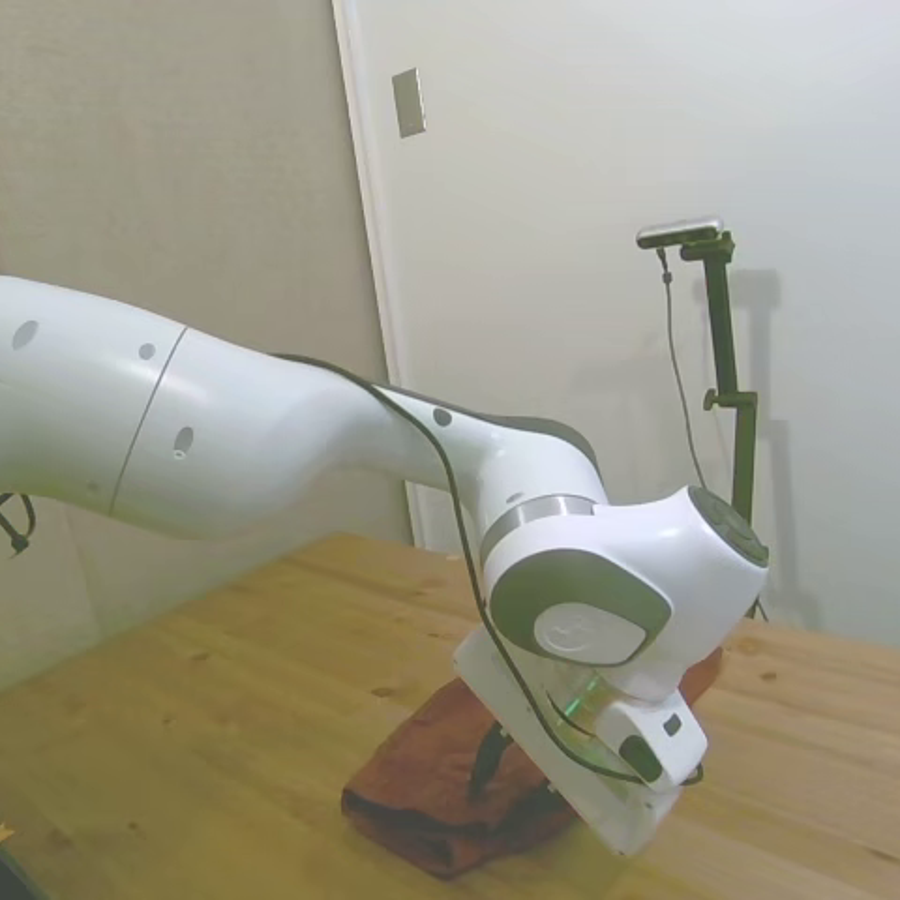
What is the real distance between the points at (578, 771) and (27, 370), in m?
0.449
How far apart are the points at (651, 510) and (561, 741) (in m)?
0.209
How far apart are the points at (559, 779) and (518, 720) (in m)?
0.051
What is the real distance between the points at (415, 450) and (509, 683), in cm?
20.9
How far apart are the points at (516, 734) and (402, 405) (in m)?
0.281
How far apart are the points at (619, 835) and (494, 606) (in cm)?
22.2
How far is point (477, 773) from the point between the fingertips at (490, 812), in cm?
4.2
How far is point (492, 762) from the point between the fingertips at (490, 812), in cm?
5.8
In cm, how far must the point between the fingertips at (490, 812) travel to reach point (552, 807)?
7.9
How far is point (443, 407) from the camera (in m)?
0.510
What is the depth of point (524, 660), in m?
0.564
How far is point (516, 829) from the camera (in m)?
0.599
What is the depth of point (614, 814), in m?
0.529
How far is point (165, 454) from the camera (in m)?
0.345
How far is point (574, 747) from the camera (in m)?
0.545
